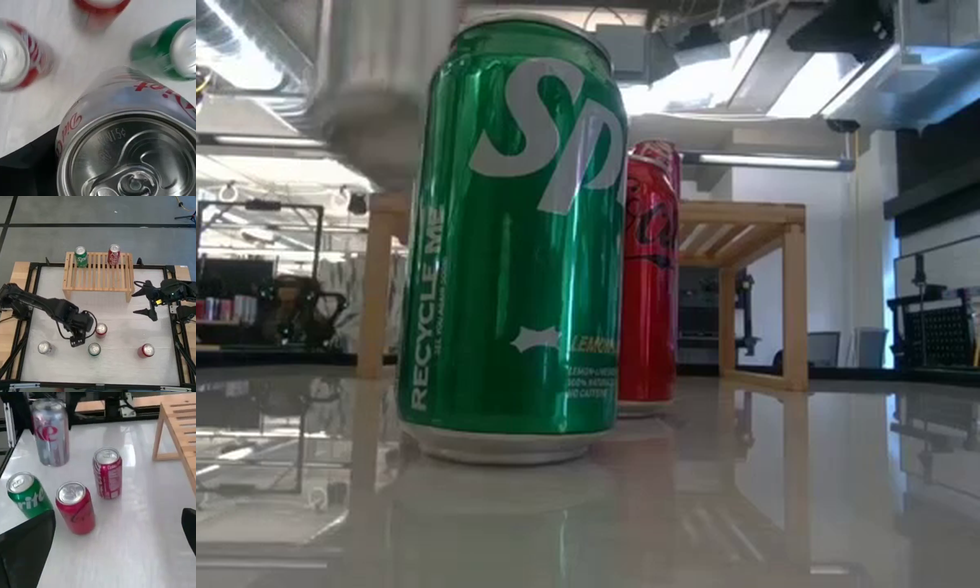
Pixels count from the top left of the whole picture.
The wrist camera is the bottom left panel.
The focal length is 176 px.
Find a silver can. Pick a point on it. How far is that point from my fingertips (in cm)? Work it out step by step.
Where the fingertips would meet: at (119, 519), depth ≈ 10.9 cm
Silver can: at (50, 432), depth ≈ 31.2 cm
Ahead = object depth − fingertip depth = 31.2 − 10.9 = 20.3 cm
Right of the fingertips ≈ -10.2 cm
Down from the fingertips ≈ -12.0 cm
Straight-line distance = √(ahead² + right² + down²) = √(20.3² + (-10.2)² + (-12.0)²) = 25.7 cm
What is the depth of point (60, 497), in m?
0.318
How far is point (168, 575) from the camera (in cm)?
33.3
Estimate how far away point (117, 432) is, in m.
0.640
